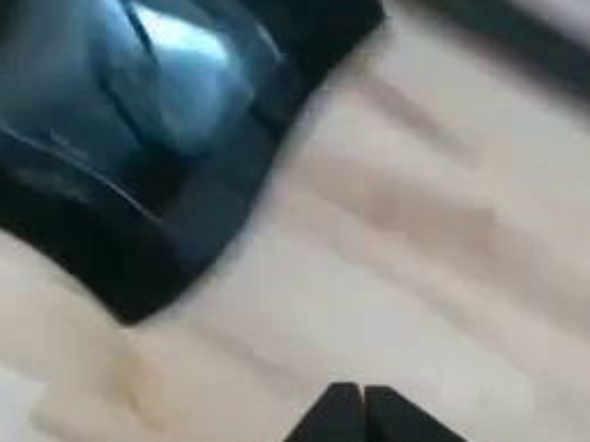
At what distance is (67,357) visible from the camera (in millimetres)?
341

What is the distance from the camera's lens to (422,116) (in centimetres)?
35.1

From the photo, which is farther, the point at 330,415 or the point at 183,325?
the point at 183,325

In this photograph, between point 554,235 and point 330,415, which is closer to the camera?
point 330,415

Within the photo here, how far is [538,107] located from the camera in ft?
1.166

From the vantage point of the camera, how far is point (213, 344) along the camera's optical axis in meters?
0.346

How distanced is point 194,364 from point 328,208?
0.314ft

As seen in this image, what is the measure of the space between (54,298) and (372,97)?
0.172 metres

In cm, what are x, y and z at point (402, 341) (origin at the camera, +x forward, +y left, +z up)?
(35.4, -5.1, -5.8)

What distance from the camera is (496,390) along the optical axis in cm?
35.9

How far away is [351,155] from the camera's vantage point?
349 millimetres

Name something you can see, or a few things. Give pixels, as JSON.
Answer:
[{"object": "wavy square", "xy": [107, 88]}]

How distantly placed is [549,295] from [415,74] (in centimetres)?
12.3

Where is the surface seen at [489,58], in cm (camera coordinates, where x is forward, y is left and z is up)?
(35.2, -8.9, 7.4)

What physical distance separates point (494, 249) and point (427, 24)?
0.109 metres

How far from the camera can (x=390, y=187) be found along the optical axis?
35.1 centimetres

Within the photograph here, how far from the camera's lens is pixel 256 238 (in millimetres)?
346
